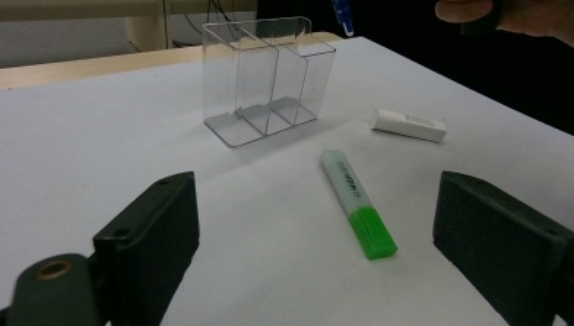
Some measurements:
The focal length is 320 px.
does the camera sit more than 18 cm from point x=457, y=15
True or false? True.
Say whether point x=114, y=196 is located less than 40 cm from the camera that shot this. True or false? True.
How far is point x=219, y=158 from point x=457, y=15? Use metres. Approximately 0.229 m.
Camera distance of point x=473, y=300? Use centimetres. Approximately 22.9 cm.
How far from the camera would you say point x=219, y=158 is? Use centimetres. Approximately 30.6 cm.
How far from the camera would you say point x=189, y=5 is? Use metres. Approximately 1.613 m.
